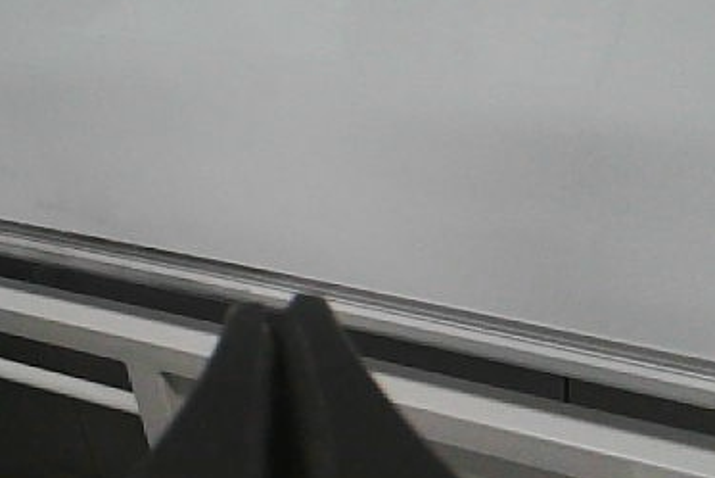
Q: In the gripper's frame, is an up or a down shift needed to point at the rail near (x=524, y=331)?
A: Down.
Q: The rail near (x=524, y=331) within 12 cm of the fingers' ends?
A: No.
